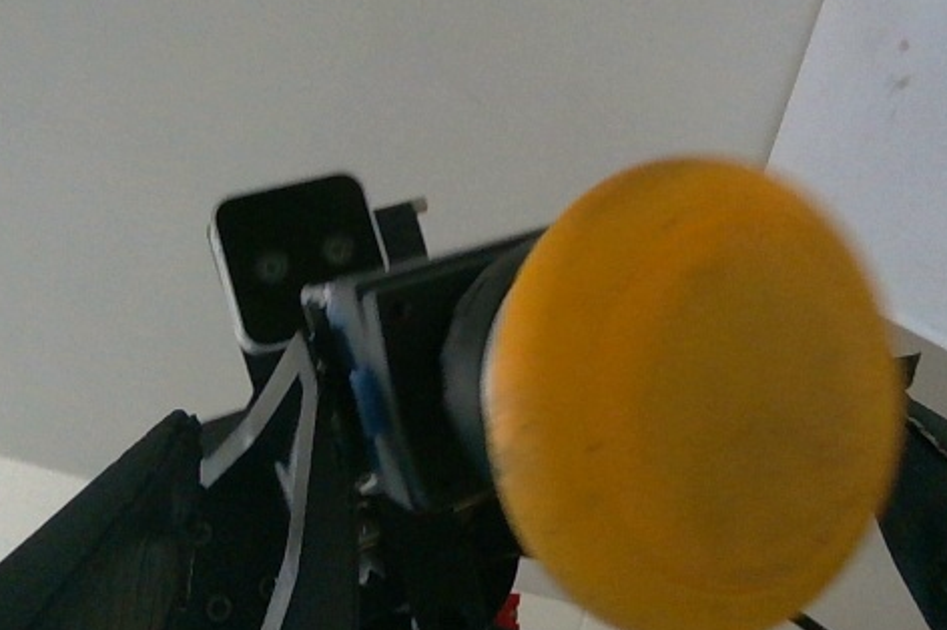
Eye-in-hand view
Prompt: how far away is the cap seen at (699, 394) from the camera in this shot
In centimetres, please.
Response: 6 centimetres

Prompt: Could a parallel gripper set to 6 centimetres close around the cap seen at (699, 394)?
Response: yes

